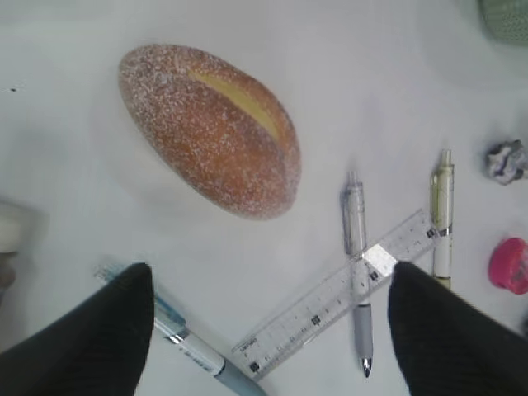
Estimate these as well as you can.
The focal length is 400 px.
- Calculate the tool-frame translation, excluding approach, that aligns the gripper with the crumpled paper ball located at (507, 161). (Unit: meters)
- right: 0.183 meters; down: 0.024 meters
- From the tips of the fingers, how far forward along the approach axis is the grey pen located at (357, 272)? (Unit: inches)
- 5.4 inches
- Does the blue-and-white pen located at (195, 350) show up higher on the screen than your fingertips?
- no
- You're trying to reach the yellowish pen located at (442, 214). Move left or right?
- right
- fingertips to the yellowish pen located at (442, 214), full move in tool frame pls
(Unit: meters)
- right: 0.126 meters; down: 0.054 meters; forward: 0.168 meters
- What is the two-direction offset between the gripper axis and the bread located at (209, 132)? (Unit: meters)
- left: 0.027 meters; up: 0.030 meters
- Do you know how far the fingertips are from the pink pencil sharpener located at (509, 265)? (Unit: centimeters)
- 27.4 centimeters
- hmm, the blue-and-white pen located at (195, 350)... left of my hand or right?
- left
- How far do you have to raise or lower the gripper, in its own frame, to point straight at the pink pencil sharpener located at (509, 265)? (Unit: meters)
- down: 0.100 meters
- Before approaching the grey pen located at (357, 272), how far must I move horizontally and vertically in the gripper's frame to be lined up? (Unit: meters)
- right: 0.060 meters; down: 0.083 meters
